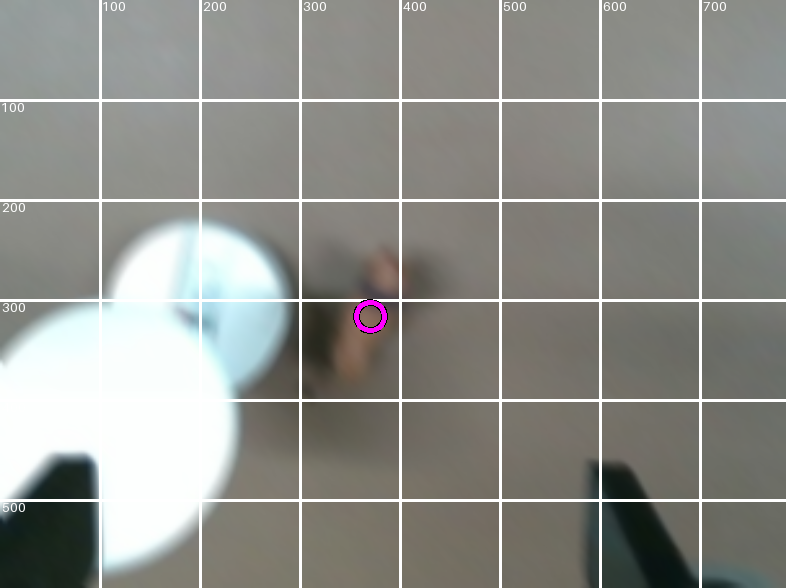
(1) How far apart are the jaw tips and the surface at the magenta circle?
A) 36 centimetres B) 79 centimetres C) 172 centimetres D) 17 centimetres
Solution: A) 36 centimetres
